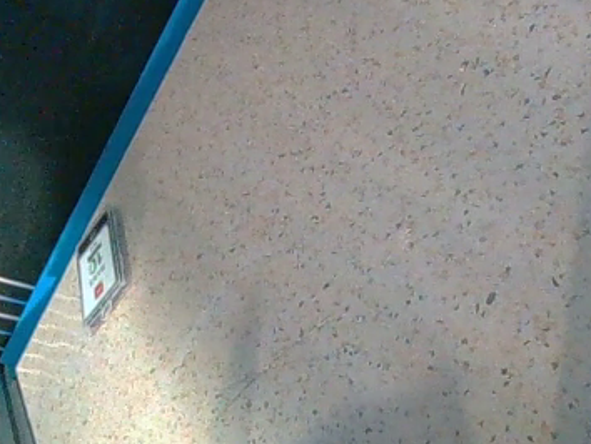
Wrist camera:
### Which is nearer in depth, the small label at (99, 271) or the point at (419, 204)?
point at (419, 204)

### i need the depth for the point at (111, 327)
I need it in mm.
483

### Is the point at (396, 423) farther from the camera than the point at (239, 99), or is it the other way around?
point at (239, 99)

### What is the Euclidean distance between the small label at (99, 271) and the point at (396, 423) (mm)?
309

